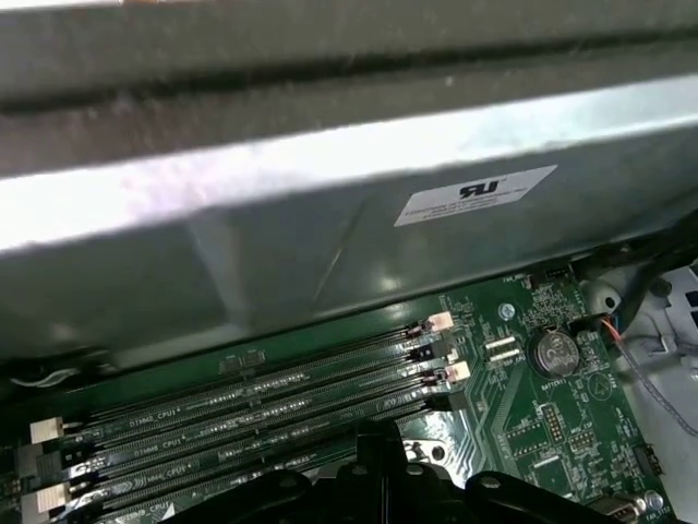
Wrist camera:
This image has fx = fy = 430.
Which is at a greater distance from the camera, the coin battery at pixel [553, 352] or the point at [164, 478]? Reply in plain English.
That would be the coin battery at pixel [553, 352].

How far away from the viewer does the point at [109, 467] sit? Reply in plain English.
Roughly 5.9 inches from the viewpoint.

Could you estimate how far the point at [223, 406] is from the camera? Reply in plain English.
I'd say 6.4 inches.

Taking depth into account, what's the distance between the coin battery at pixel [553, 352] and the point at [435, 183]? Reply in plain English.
~5.8 inches

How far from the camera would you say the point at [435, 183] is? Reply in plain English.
Around 3.0 inches.

